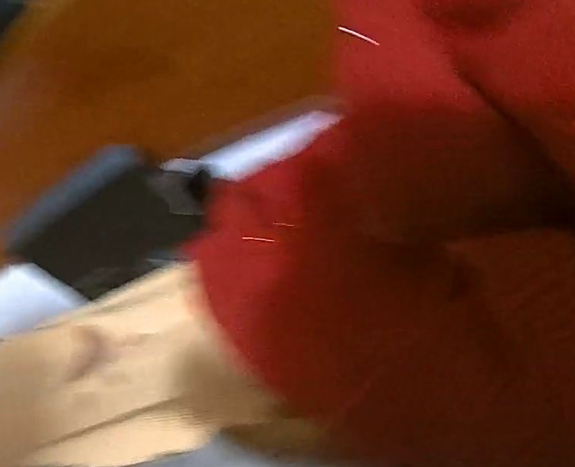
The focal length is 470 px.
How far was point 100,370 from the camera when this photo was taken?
10.87 inches

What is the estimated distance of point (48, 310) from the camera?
1.125ft

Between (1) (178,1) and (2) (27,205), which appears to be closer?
(1) (178,1)

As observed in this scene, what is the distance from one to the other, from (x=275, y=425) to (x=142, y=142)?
0.15 m

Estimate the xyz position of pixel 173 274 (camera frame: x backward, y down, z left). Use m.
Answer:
(-0.268, 0.023, 0.066)

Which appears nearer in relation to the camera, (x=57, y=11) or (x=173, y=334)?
(x=57, y=11)

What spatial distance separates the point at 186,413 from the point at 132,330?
0.289ft

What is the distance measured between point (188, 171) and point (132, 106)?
0.04 m

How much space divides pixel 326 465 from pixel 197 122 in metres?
0.16

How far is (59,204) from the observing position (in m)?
0.23

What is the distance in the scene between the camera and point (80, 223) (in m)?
0.24

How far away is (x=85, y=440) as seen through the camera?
0.24 m

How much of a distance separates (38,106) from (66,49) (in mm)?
38

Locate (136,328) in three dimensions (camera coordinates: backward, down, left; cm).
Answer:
(-27.9, 5.7, 9.4)

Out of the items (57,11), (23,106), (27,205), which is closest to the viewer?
(57,11)

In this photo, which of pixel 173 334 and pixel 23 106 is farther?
pixel 173 334

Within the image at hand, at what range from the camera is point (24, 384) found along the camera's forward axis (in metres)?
0.32

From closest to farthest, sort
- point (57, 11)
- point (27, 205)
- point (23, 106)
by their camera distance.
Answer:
point (57, 11), point (23, 106), point (27, 205)

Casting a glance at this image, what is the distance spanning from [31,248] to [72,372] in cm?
10.2

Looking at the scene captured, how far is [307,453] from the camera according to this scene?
16.0 cm

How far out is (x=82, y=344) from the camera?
11.95 inches

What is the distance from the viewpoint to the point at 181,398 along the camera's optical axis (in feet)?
0.73

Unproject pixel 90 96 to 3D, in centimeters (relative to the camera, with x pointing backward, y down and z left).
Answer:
(-20.9, -7.1, 9.1)
